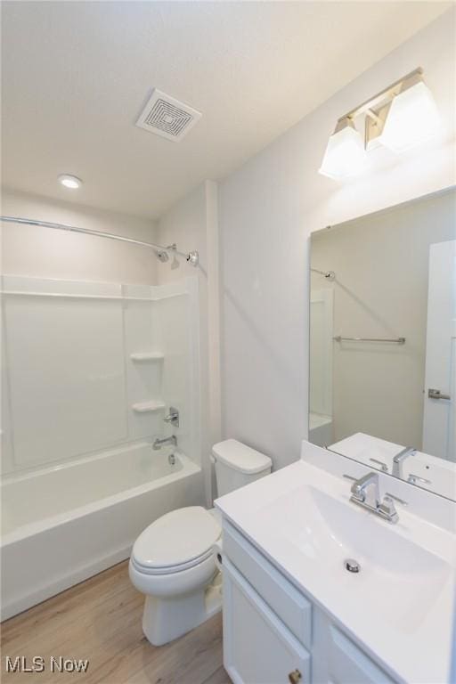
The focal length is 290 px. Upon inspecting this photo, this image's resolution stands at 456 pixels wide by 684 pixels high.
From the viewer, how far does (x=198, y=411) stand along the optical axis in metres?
2.08

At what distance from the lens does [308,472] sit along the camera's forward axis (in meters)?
1.26

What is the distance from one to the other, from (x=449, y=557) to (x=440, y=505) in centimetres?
17

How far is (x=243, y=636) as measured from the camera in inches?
39.2

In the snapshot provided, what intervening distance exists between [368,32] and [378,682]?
1748mm

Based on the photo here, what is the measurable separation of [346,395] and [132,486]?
197 centimetres

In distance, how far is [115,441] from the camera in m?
2.42

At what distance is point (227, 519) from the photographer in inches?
40.4

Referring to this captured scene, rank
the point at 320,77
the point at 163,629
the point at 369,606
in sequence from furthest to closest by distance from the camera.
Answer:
the point at 163,629, the point at 320,77, the point at 369,606

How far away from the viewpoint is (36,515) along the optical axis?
1.98 m

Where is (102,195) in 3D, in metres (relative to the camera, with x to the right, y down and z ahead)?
(-0.92, -1.08, 2.10)

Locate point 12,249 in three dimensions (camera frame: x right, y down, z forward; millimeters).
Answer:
(-1536, -656, 2029)

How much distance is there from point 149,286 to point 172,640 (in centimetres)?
234

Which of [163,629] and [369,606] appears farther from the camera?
[163,629]

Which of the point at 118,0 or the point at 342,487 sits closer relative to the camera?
the point at 118,0

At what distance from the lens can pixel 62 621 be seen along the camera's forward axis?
4.76 ft

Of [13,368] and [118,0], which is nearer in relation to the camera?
[118,0]

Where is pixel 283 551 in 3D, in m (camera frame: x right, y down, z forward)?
(0.16, 0.61, 0.83)

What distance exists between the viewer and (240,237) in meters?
1.75

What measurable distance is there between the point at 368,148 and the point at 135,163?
1269 mm

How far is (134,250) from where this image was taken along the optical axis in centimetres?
255

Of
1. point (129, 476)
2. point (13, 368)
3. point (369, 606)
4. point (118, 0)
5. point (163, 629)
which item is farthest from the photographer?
point (129, 476)

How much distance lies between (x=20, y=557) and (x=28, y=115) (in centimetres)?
215
